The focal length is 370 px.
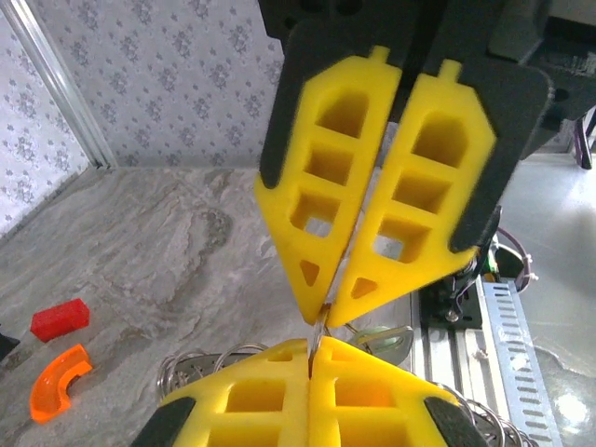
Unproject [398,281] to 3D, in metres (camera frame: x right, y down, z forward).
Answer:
(0.022, 0.013, 0.084)

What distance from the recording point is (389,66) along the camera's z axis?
7.8 cm

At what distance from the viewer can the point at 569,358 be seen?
1.264ft

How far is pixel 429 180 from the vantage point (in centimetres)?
8.0

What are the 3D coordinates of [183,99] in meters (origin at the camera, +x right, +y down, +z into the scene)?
(-0.251, -0.264, 0.769)

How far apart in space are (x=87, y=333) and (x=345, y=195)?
1.719 ft

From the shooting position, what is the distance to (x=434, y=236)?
81 millimetres

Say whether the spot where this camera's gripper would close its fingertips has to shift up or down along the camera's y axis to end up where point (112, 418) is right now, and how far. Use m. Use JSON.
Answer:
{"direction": "down", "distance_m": 0.178}

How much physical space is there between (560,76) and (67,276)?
66.4 centimetres

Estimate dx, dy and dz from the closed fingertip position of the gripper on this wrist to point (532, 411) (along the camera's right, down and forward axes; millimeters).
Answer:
(223, 147, 259)

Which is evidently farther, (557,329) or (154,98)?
(154,98)

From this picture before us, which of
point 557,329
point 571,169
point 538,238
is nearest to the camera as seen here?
point 557,329

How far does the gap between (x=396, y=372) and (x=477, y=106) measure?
57 millimetres

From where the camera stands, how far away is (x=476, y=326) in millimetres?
423

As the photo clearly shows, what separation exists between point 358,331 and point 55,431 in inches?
13.86

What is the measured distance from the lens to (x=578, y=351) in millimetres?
390

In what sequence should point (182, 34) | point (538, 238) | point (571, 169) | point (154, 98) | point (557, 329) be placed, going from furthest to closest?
point (154, 98) → point (182, 34) → point (571, 169) → point (538, 238) → point (557, 329)

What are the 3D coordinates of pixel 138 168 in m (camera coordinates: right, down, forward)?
(-0.366, -0.125, 0.811)

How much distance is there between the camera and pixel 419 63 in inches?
3.29

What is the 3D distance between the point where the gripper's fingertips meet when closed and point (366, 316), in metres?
0.379

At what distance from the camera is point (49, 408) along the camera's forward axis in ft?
1.326

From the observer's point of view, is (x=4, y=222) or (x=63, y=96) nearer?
(x=4, y=222)

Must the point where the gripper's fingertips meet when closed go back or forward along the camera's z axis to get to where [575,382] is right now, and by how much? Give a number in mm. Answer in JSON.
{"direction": "forward", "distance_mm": 274}

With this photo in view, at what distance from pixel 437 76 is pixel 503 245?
1.674ft

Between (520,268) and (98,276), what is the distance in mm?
614

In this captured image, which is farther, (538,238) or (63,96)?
(63,96)

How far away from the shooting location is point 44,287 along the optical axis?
56.2cm
